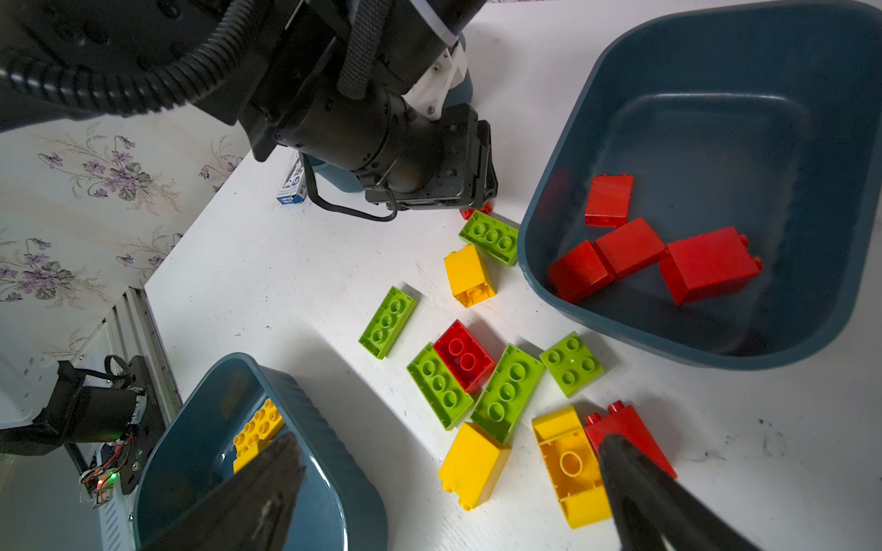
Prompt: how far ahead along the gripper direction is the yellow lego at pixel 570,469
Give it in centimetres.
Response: 6.0 centimetres forward.

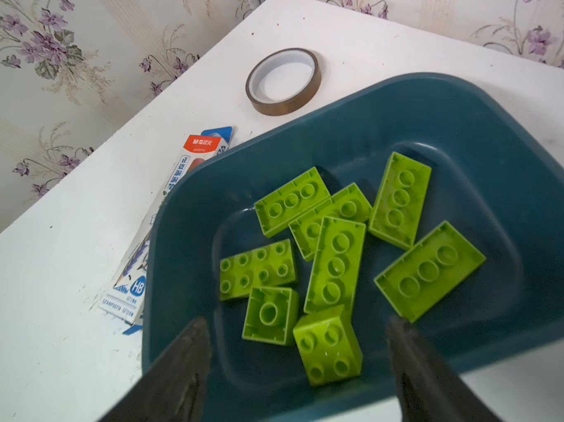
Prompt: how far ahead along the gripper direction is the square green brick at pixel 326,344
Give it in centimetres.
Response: 4.0 centimetres forward.

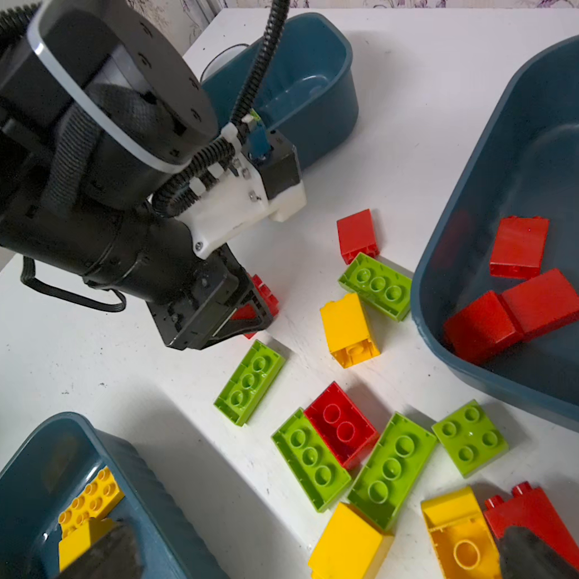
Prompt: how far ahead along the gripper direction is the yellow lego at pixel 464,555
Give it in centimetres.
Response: 6.7 centimetres forward.

